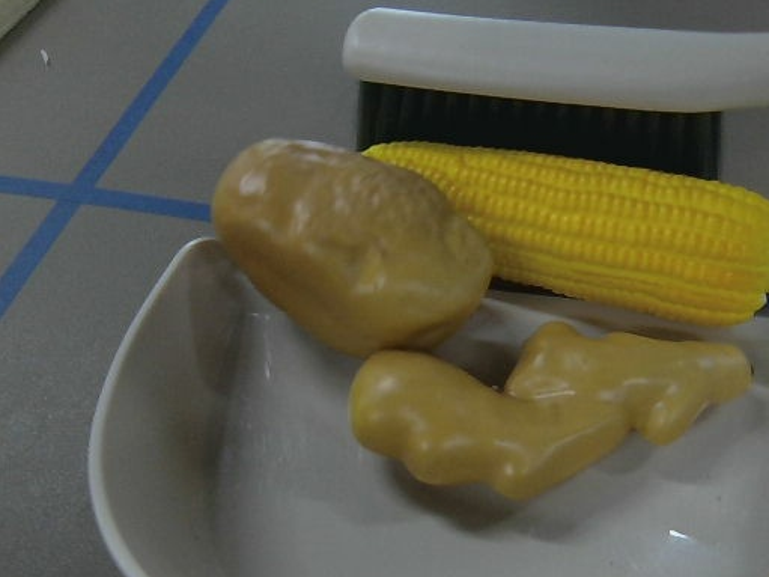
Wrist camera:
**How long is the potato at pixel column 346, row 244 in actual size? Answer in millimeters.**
Looks like 83 mm.

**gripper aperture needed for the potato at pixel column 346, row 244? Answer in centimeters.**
That'd be about 5.8 cm.

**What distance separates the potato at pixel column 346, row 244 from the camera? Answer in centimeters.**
It's about 20.2 cm away.

